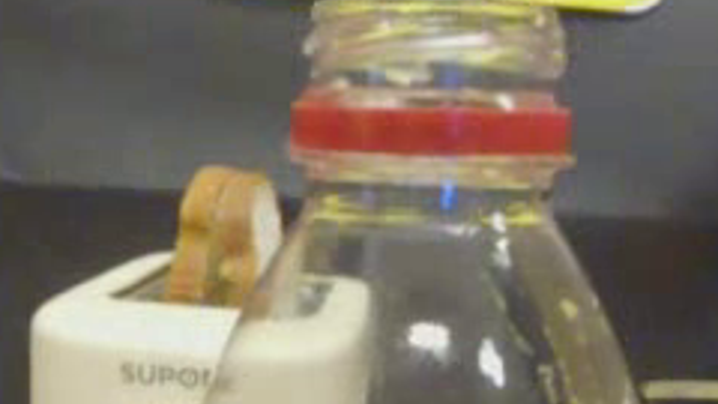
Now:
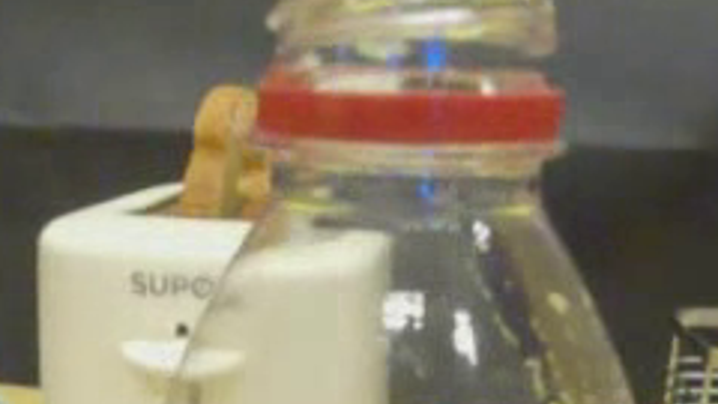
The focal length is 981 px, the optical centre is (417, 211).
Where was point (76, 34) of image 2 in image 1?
[64, 90]
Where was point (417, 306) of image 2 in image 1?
moved
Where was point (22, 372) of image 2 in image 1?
out of view
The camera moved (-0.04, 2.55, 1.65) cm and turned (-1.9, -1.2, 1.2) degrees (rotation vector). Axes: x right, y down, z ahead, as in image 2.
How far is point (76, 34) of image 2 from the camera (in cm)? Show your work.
In image 1: (64, 90)
Lens distortion: too large to triangulate
Depth ~ 64.2 cm
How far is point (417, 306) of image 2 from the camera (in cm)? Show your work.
In image 1: it moved, so can't triangulate
Depth ~ 10.2 cm
